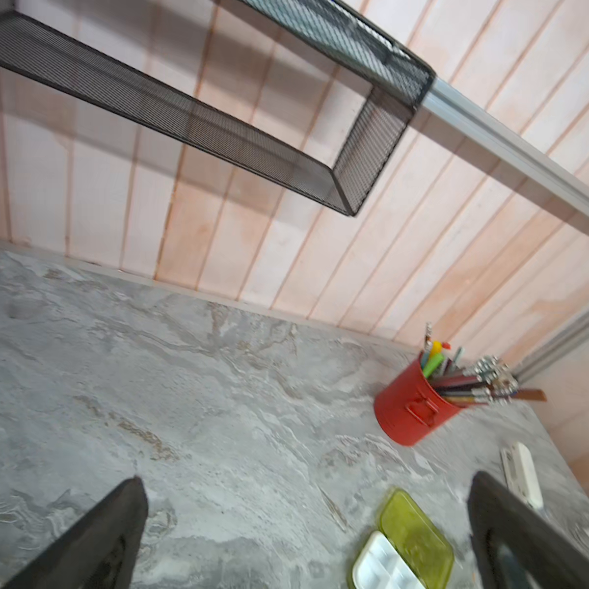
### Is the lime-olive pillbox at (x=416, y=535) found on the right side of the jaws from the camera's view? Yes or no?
yes

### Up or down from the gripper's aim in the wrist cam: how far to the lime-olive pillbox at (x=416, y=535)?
down: 347 mm

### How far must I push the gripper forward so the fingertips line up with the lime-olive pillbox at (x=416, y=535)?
184 mm

